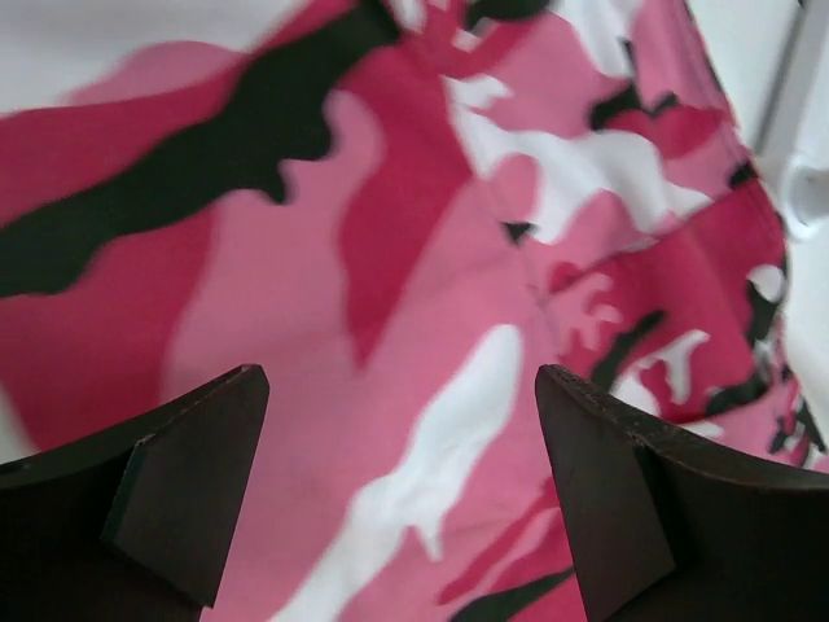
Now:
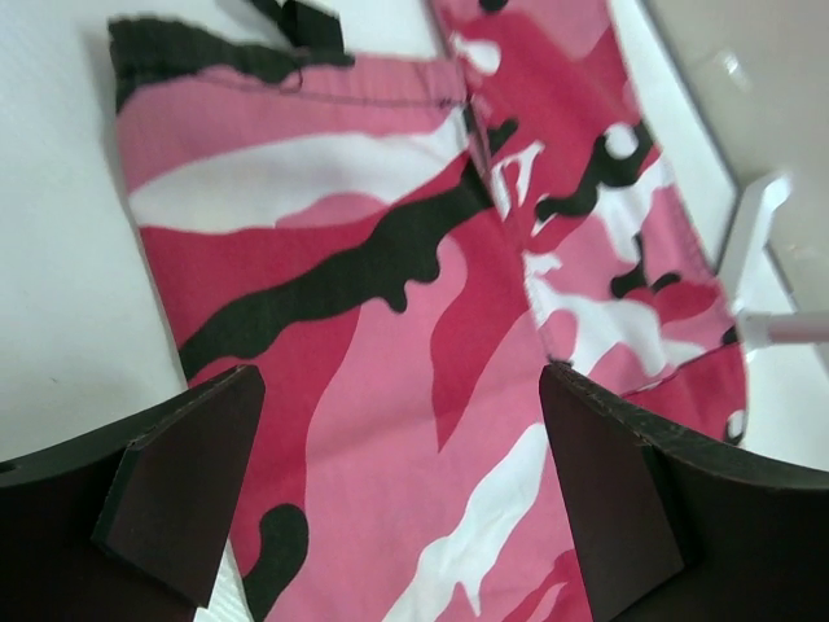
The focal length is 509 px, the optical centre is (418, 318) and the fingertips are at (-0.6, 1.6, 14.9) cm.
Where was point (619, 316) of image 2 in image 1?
[600, 155]
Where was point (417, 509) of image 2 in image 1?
[340, 448]
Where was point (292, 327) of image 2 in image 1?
[117, 243]
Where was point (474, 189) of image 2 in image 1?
[375, 17]
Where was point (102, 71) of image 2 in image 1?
out of view
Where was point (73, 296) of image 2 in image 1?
out of view
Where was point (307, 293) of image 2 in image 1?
[134, 194]
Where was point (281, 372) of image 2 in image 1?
[109, 303]
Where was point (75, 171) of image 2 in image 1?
out of view
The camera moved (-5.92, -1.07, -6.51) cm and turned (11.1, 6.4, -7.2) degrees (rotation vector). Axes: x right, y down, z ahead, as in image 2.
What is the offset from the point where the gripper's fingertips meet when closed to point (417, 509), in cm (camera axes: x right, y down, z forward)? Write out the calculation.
Same point in image 1: (340, 448)
Lens distortion: small
Corrected for the turn = (340, 448) rotated by (-11.1, -6.4, 7.2) degrees = (249, 549)
Parallax in x = 249 - 417 = -168 px
Pixels from centre = 249 - 418 = -169 px
Depth = (focal length * move right - pixels from centre * move ahead) / parallax = (509 * (-5.92) - (-169) * (-6.51)) / (-168) = (-3013.28 - 1100.19) / (-168) = -4113.47 / (-168) = 24.5 cm
Right of the camera = (x - centre x) * depth / focal length = (417 - 418) * 24.5 / 509 = 0.0 cm
Down from the camera = (y - centre y) * depth / focal length = (509 - 318) * 24.5 / 509 = 9.2 cm
From the fingertips = (right, down, depth) - fingertips = (0.0, 9.2, 24.5) - (-0.6, 1.6, 14.9) = (0.6, 7.6, 9.6) cm
Between the fingers? no
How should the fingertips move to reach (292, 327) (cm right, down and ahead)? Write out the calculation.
Same point in image 1: (117, 243)
Lens distortion: small
Corrected for the turn = (117, 243) rotated by (-11.1, -6.4, 7.2) degrees = (47, 297)
Parallax in x = 47 - 292 = -245 px
Pixels from centre = 47 - 418 = -371 px
Depth = (focal length * move right - pixels from centre * move ahead) / parallax = (509 * (-5.92) - (-371) * (-6.51)) / (-245) = (-3013.28 - 2415.21) / (-245) = -5428.49 / (-245) = 22.2 cm
Right of the camera = (x - centre x) * depth / focal length = (292 - 418) * 22.2 / 509 = -5.5 cm
Down from the camera = (y - centre y) * depth / focal length = (327 - 318) * 22.2 / 509 = 0.4 cm
From the fingertips = (right, down, depth) - fingertips = (-5.5, 0.4, 22.2) - (-0.6, 1.6, 14.9) = (-4.9, -1.2, 7.3) cm
Between the fingers? no
